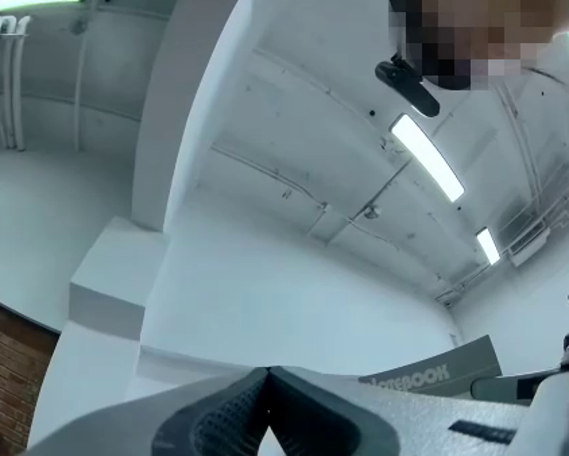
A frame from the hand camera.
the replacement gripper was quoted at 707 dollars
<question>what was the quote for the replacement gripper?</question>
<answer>it was quoted at 707 dollars.</answer>
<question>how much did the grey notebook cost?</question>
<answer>can't tell from the photo</answer>
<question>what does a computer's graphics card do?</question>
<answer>it handles drawing the images and video that show up on the screen.</answer>
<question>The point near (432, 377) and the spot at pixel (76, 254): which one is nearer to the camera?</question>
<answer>the point near (432, 377)</answer>
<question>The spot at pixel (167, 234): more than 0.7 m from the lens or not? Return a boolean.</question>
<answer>true</answer>
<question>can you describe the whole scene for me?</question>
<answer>it's a low, tilted view looking up at a white room with pipes running along the ceiling and bright rectangular lights. dark gripper fingers poke in at the bottom above a pale surface, and a grey item with lettering on it sits to the right. there's a bit of brick at the lower left and a pixelated patch at the top right.</answer>
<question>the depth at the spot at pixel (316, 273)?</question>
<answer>2.09 m</answer>
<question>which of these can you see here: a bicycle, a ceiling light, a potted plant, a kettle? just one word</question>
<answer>light</answer>
